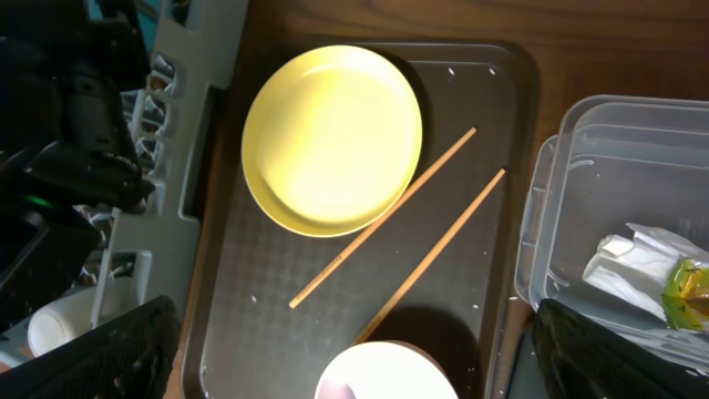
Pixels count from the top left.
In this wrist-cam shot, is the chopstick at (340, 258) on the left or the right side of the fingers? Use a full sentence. To reach the chopstick at (340, 258), the hand has to go left.
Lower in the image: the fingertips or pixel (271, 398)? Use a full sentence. In the image, pixel (271, 398) appears lower than the fingertips.
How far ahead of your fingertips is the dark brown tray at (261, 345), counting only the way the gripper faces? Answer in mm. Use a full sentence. To be level with the dark brown tray at (261, 345), the gripper must still advance 197 mm.
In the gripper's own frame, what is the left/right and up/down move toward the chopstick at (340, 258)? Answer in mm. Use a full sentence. The alignment correction needed for the chopstick at (340, 258) in the gripper's own frame is 12 mm left and 124 mm down.
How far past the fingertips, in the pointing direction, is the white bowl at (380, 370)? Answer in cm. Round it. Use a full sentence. For the fingertips to be even with the white bowl at (380, 370), the arm must advance 15 cm.
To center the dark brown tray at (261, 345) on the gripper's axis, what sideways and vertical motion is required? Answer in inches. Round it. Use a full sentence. The in-plane displacement from the gripper axis to the dark brown tray at (261, 345) amounts to 4 in left and 9 in down.
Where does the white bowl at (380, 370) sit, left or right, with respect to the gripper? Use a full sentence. The lateral correction needed for the white bowl at (380, 370) is to the right.
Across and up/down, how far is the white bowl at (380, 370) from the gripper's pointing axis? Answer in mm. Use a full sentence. The sideways and vertical offset from the gripper's axis to the white bowl at (380, 370) is 24 mm right and 193 mm down.
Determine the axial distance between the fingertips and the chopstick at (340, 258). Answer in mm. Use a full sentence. In the pointing direction, the distance still to close between the jaws and the chopstick at (340, 258) is 217 mm.
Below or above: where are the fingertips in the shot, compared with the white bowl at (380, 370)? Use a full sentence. The fingertips appear above the white bowl at (380, 370) in the shot.
